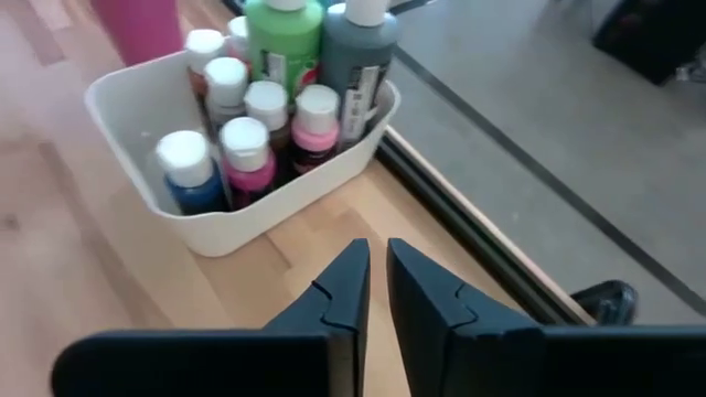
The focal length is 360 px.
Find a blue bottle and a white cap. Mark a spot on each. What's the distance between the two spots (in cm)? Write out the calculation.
Blue bottle: at (192, 174), depth ≈ 20.1 cm
White cap: at (182, 147), depth ≈ 20.2 cm
Offset across the image ≈ 1.7 cm
Depth offset = 20.2 - 20.1 = 0.1 cm
Distance = sqrt(offset across the image^2 + depth offset^2) = sqrt(1.7^2 + 0.1^2) = 1.7 cm
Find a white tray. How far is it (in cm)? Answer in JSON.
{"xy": [140, 104], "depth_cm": 27.9}
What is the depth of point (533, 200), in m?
1.440
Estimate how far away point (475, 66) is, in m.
1.861
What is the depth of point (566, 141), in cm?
164.7
